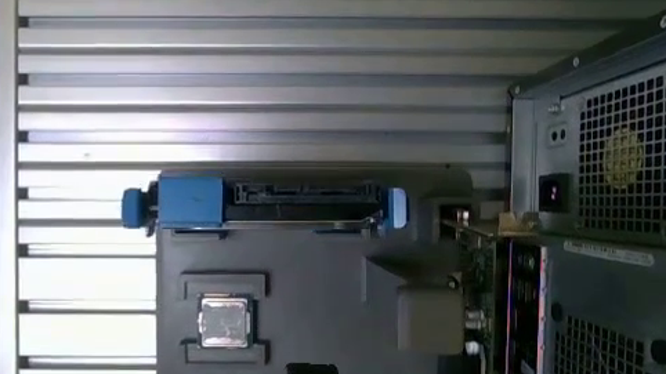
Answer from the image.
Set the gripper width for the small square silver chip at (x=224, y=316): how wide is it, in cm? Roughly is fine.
3 cm

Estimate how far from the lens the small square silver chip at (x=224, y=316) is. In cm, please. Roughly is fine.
36 cm

